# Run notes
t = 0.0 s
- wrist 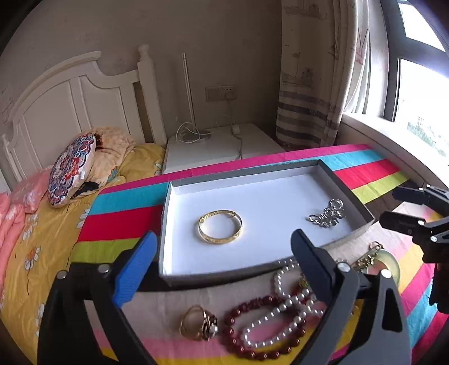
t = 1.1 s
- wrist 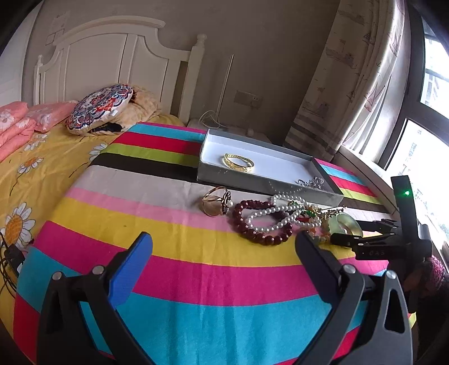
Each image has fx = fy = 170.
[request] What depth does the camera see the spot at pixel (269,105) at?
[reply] 1.046 m.
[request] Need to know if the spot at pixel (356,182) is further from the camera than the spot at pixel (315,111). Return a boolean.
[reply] False
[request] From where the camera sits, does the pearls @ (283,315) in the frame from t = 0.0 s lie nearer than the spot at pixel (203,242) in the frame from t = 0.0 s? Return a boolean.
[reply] True
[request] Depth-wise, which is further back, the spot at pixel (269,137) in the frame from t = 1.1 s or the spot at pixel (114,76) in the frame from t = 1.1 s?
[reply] The spot at pixel (269,137) in the frame from t = 1.1 s.
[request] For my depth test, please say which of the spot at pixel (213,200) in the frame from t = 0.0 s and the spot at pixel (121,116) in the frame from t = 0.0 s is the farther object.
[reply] The spot at pixel (121,116) in the frame from t = 0.0 s.
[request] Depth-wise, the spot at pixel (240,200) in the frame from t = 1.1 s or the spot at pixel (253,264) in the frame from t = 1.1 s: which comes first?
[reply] The spot at pixel (253,264) in the frame from t = 1.1 s.
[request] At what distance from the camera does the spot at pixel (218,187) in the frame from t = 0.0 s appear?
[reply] 0.305 m.
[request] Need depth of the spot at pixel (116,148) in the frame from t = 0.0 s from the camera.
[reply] 0.724 m.
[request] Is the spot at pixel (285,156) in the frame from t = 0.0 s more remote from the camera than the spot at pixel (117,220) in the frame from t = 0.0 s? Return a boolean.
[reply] True
